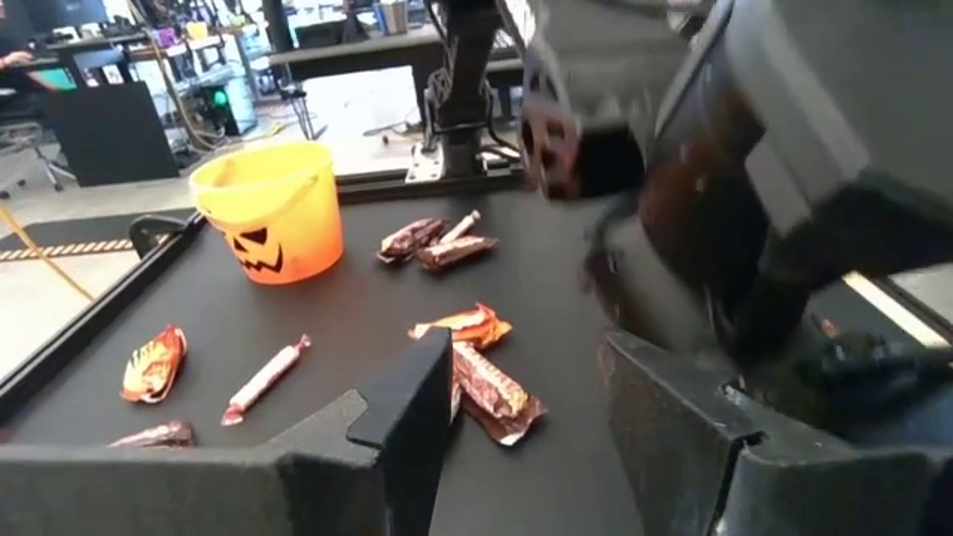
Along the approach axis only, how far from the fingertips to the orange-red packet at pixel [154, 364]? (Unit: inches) 9.5
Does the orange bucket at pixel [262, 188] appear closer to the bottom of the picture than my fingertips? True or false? false
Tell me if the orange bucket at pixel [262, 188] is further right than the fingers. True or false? false
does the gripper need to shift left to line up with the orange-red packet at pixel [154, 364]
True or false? true
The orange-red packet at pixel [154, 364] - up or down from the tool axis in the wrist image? down
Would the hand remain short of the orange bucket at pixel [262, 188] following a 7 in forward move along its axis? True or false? true
